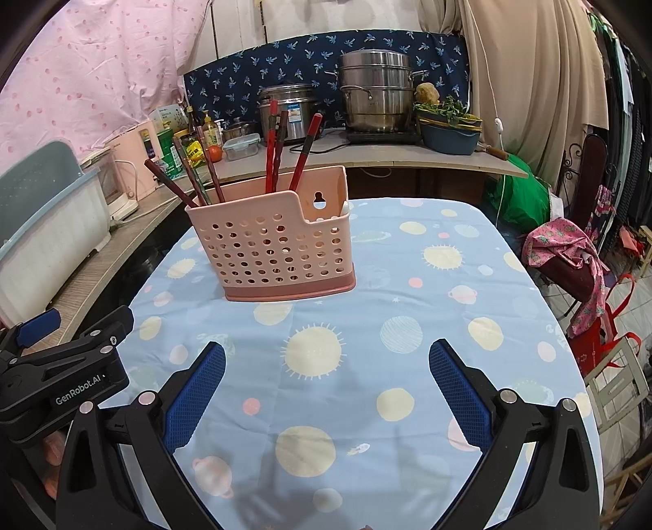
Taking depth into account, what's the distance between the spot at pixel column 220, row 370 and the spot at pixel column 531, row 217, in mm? Estimated: 1099 mm.
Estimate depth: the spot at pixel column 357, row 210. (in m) Roughly 0.494 m.
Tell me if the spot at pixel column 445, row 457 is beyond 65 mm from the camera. Yes.
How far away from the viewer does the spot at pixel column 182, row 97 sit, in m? About 0.947 m from the camera.
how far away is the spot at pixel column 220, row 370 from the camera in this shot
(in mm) 102 mm, roughly.
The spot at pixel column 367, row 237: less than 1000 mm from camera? Yes.
